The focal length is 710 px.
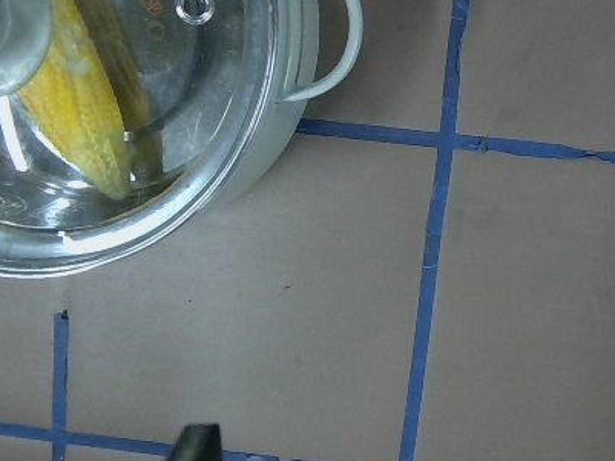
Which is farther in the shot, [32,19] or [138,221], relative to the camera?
[138,221]

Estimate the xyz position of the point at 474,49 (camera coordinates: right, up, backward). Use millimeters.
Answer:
(103, 112, -427)

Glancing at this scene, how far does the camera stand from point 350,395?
1.622 ft

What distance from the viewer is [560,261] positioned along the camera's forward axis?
0.451 meters

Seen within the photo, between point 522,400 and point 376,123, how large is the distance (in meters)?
0.211

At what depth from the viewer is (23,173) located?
0.393 m

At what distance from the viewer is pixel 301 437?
0.507m

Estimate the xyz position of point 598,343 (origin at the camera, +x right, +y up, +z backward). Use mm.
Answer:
(192, -75, -461)

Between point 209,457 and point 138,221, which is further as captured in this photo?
point 138,221

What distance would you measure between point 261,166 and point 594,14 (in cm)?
22.2

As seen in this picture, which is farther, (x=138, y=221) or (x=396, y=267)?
(x=396, y=267)

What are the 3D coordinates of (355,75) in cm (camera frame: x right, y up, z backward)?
(3.0, 9.7, -44.2)

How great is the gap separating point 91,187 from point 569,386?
1.070 feet

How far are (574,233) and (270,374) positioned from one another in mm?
224

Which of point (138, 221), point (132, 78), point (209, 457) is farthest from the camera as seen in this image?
point (132, 78)

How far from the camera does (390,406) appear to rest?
0.492 meters

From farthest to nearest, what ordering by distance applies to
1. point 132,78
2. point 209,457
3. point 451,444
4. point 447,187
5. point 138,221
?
1. point 451,444
2. point 447,187
3. point 132,78
4. point 138,221
5. point 209,457

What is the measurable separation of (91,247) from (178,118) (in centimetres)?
9.9

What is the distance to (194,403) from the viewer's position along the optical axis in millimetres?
512

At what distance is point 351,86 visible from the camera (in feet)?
1.457

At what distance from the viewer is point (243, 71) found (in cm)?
32.7

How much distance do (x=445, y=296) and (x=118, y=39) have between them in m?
0.255

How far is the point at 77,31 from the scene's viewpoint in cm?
38.3
